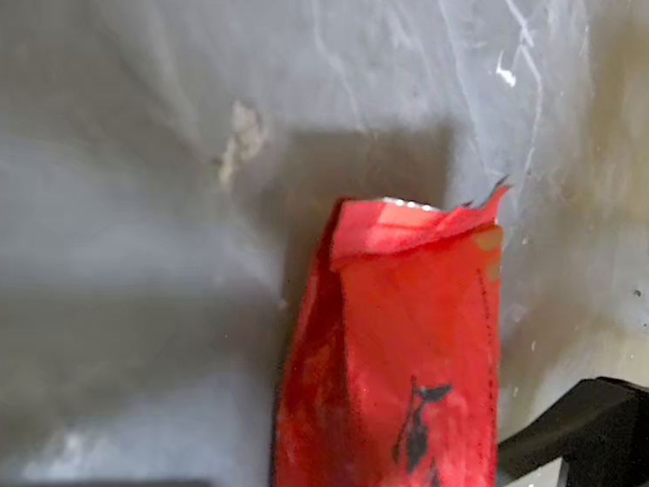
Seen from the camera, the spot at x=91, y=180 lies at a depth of 6.8 cm.
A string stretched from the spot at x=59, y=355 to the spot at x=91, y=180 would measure 2.0 cm.
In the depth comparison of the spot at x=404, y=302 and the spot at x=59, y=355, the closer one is the spot at x=59, y=355.
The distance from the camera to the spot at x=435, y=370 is 10.8 cm.
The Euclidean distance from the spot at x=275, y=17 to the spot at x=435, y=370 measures 6.5 cm.
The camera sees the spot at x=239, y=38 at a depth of 7.7 cm.
